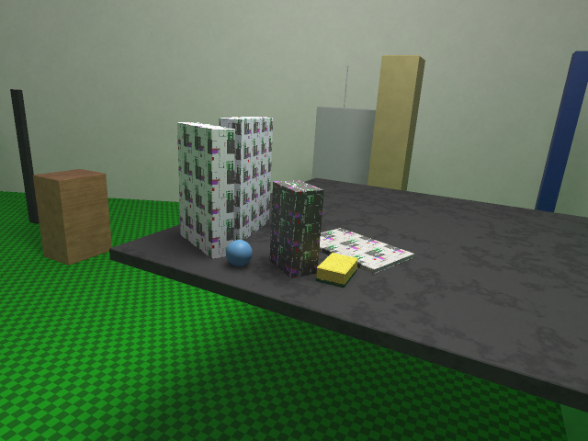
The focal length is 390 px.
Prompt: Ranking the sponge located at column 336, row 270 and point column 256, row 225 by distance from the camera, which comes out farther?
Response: Point column 256, row 225 sits farther back.

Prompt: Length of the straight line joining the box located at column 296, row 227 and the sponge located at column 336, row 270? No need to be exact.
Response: Roughly 117mm in a straight line.

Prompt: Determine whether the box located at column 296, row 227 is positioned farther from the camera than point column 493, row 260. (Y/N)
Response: N

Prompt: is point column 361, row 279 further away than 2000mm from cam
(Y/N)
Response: N

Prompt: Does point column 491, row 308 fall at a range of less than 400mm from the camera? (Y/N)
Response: N

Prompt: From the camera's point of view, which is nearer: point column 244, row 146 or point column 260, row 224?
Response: The nearer one is point column 244, row 146.

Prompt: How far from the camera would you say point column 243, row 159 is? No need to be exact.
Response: About 917mm from the camera.

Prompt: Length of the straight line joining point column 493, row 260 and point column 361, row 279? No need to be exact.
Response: Looks like 385mm.

